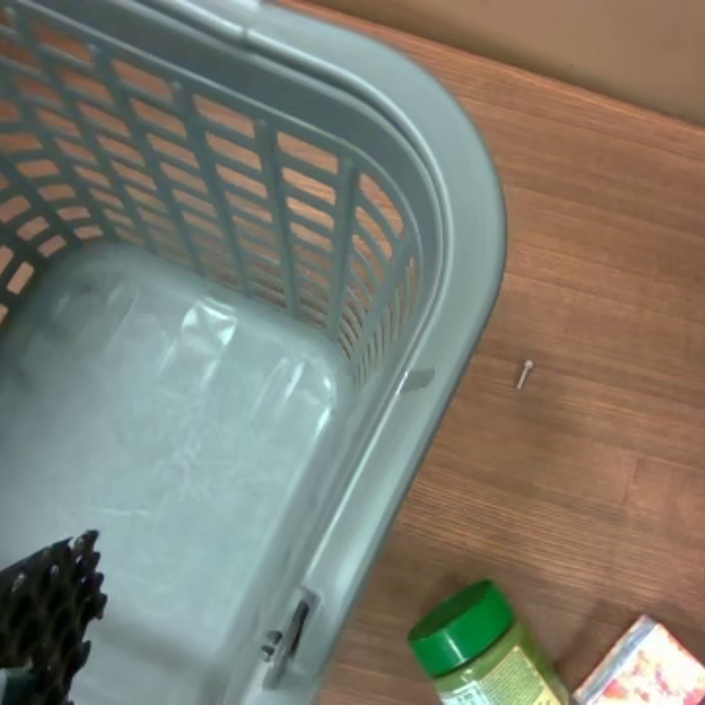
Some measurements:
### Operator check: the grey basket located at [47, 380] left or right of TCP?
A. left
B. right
A.

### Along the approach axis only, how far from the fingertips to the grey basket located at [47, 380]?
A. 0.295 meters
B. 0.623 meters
A.

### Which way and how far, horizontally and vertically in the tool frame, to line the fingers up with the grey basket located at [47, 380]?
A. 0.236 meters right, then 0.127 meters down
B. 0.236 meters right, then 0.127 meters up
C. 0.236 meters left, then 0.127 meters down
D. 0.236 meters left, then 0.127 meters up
C.

